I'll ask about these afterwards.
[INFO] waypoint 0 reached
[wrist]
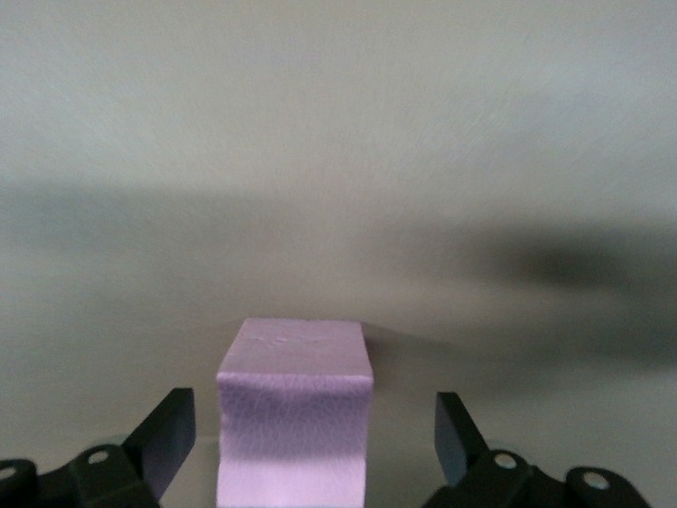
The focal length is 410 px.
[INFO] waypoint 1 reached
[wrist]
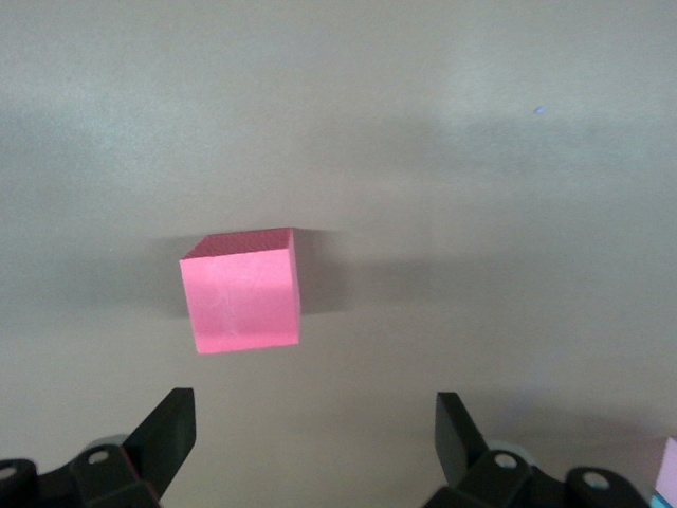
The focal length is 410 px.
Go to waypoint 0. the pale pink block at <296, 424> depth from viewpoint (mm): 152
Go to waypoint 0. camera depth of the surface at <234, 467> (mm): 154
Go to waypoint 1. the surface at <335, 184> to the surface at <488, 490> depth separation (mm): 186
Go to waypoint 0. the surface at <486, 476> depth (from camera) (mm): 99
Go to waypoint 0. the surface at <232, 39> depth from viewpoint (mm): 186
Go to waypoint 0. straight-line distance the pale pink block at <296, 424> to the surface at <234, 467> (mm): 29
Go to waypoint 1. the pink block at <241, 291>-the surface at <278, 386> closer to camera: pink block at <241, 291>
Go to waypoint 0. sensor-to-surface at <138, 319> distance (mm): 208
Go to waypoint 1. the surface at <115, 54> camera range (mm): 246
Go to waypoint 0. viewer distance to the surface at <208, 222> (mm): 200
